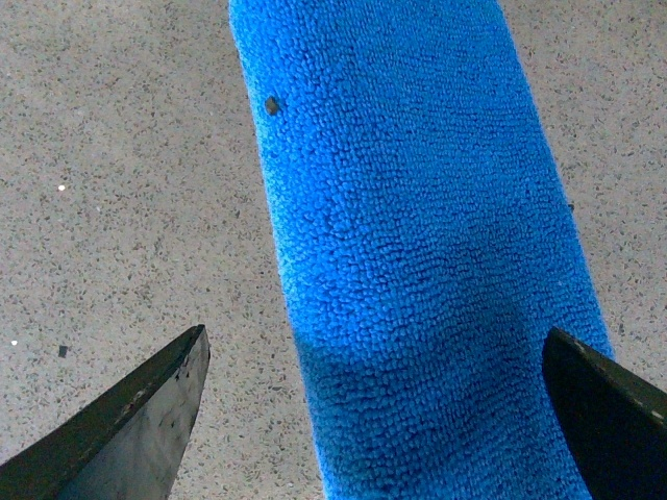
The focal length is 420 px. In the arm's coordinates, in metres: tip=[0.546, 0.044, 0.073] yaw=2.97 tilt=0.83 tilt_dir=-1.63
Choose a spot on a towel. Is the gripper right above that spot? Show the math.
Towel: at (417, 240)
Where the gripper would land: (370, 343)
Error right in the picture ≈ 0.011 m
Error up in the picture ≈ 0.023 m
Picture right, in the arm's axes = (cos(yaw), sin(yaw)) = (cos(2.97), sin(2.97)) = (-0.985, 0.171)
Picture up, in the arm's axes = (-sin(yaw), cos(yaw)) = (-0.171, -0.985)
Move = error right × picture right + error up × picture up = 0.011 × (-0.985, 0.171) + 0.023 × (-0.171, -0.985) = (-0.015, -0.021) m
Target = tip + move = (0.546, 0.044) + (-0.015, -0.021) = (0.531, 0.023) m
Distance to move = √((-0.015)² + (-0.021)²) = 0.026 m
Lined up (within 0.02 m)? 0.026 ≥ 0.02, so no
